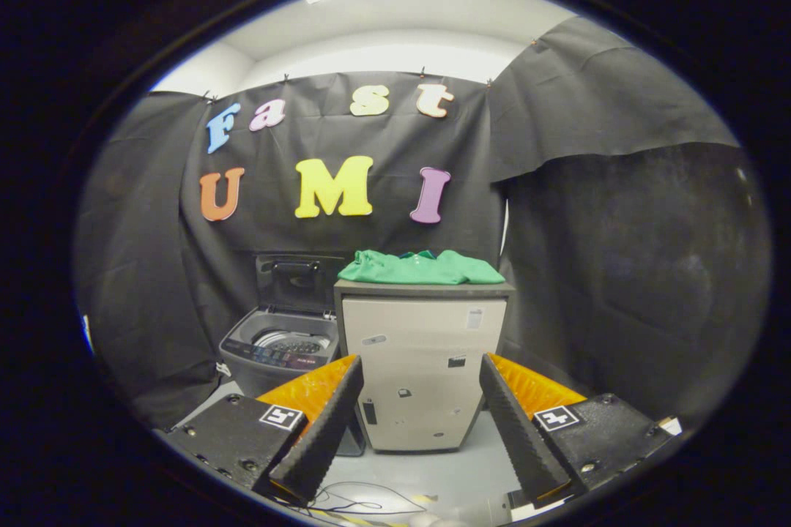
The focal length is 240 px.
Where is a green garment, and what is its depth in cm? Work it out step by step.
Position in the image: (379, 268)
Edges: (346, 267), (492, 267)
Size in the image = 492 − 346 = 146 px
True size ≈ 37.6 cm
Depth = focal length × true size / size in the image = 240 × 37.6 / 146 = 61.8 cm
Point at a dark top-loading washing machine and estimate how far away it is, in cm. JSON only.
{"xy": [281, 342], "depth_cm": 72.3}
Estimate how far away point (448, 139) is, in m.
0.979
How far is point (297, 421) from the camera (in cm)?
6.4
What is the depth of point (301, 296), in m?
0.750
